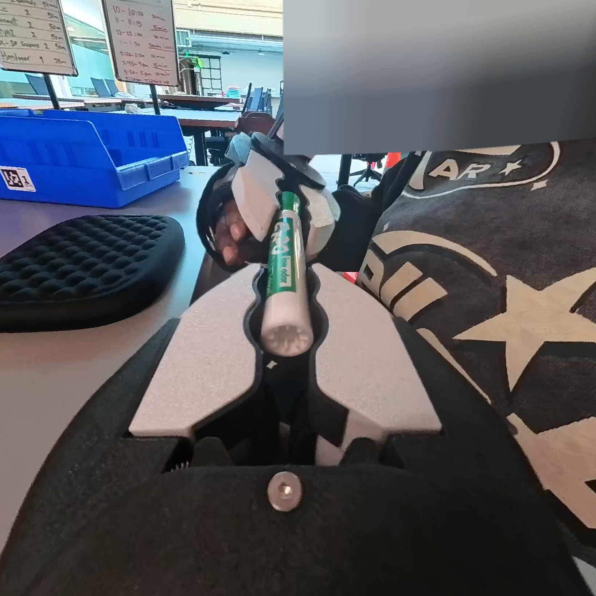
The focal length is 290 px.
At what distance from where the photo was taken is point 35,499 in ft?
0.169

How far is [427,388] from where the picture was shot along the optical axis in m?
0.073

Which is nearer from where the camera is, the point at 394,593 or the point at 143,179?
the point at 394,593

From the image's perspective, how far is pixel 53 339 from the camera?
0.178m

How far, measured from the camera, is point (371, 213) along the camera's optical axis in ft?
1.076

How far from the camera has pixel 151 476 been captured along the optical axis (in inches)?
2.17

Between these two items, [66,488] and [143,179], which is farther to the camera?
[143,179]

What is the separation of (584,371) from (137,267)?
247mm

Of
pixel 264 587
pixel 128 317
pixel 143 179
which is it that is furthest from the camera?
pixel 143 179

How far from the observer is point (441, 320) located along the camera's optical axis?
14.6 centimetres

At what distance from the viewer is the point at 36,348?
0.559 feet

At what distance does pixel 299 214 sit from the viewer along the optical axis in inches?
6.78

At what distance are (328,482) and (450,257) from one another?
141 millimetres

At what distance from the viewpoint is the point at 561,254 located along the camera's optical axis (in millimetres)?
117

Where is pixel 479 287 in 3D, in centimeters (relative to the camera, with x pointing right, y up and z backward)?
(8.2, 0.6, -13.7)

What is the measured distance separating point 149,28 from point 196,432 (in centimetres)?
162.6

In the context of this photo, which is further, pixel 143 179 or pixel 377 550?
pixel 143 179

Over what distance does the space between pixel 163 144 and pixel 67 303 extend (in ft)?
1.426

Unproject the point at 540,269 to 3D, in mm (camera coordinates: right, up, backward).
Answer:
(96, 12, -120)

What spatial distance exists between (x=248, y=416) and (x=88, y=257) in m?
0.229

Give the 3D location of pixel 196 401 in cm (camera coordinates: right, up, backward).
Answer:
(-2.4, -2.4, -6.9)

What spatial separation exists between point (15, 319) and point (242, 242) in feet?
0.483

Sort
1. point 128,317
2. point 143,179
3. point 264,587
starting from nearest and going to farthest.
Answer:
1. point 264,587
2. point 128,317
3. point 143,179
